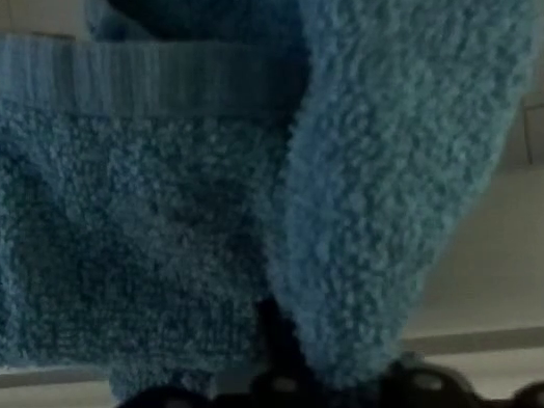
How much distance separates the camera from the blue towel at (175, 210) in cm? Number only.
14.7
